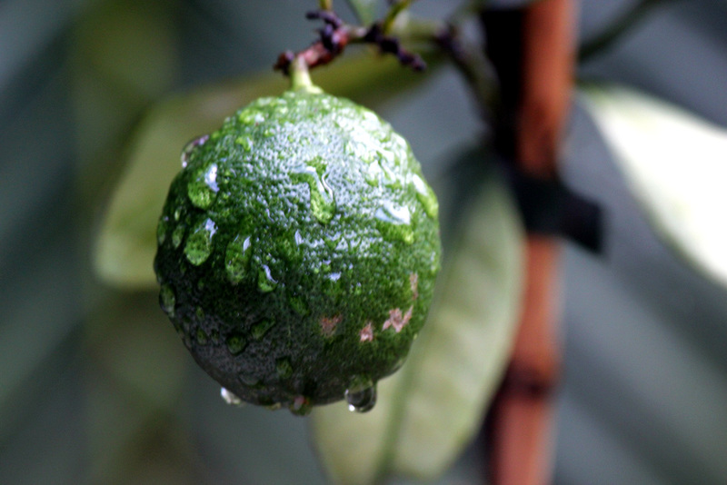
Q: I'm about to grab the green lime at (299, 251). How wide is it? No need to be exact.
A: 4 cm
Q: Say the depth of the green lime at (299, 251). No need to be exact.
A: 13 cm
